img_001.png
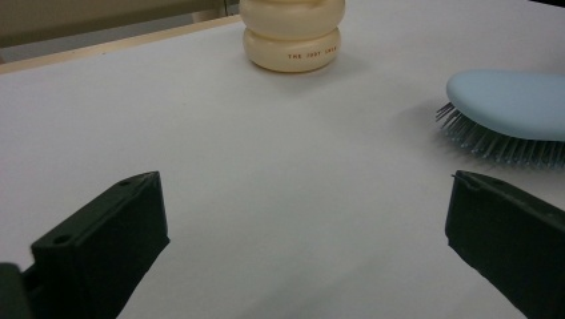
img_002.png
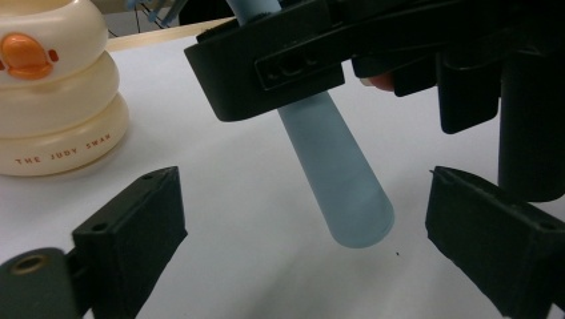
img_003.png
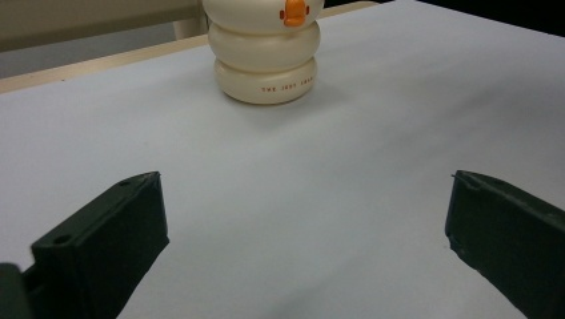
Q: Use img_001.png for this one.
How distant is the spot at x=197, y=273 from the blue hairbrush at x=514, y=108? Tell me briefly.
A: About 21.7 centimeters, straight-line.
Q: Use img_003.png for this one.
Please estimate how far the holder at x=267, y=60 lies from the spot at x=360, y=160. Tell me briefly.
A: About 11.3 centimeters.
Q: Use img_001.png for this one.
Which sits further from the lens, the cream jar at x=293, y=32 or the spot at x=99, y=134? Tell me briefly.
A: My answer is the cream jar at x=293, y=32.
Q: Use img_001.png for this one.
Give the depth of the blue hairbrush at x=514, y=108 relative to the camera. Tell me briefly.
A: 18.6 centimeters from the camera.
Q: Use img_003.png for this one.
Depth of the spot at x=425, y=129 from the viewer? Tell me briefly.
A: Depth: 25.4 centimeters.
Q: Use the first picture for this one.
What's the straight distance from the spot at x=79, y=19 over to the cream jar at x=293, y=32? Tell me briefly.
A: That's roughly 161.9 centimeters.
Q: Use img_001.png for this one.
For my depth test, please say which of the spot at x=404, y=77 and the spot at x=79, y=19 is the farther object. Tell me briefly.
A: Looks like the spot at x=79, y=19.
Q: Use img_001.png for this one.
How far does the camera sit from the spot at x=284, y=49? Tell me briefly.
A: Around 27.1 centimeters.
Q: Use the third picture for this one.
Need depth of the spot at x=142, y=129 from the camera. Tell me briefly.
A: Close to 24.8 centimeters.
